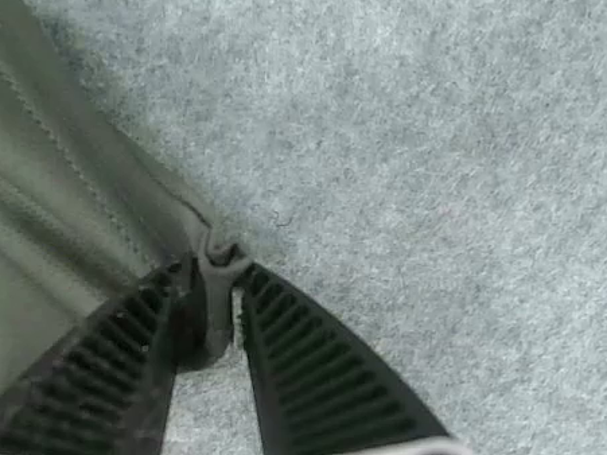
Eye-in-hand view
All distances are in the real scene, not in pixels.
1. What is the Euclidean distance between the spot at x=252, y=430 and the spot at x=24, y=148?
12.6 centimetres
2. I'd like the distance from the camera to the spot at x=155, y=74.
16.1 centimetres
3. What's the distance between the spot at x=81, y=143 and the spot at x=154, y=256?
3.3 centimetres
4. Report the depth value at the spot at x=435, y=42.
18.0 centimetres
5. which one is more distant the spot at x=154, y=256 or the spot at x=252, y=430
the spot at x=252, y=430
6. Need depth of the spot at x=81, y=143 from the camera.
14.4 centimetres
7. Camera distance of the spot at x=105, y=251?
15.0 centimetres
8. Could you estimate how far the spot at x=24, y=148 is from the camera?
13.5 centimetres
